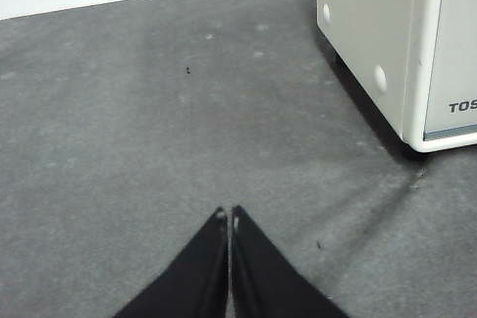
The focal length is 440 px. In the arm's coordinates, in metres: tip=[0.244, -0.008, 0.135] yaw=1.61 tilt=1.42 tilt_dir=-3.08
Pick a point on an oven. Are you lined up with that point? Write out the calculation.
Oven: at (419, 24)
Where the gripper would land if it went straight down: below the image
Error right in the image ~ 0.099 m
Error up in the image ~ 0.133 m
Image right, in the arm's axes = (cos(yaw), sin(yaw)) = (cos(1.61), sin(1.61)) = (-0.039, 0.999)
Image up, in the arm's axes = (-sin(yaw), cos(yaw)) = (-0.999, -0.039)
Move = error right * image right + error up * image up = 0.099 * (-0.039, 0.999) + 0.133 * (-0.999, -0.039) = (-0.137, 0.094) m
Target = tip + move = (0.244, -0.008) + (-0.137, 0.094) = (0.107, 0.086) m
Length of the move = sqrt((-0.137)**2 + 0.094**2) = 0.166 m
Lined up (within 0.02 m)? 0.166 >= 0.02, so no
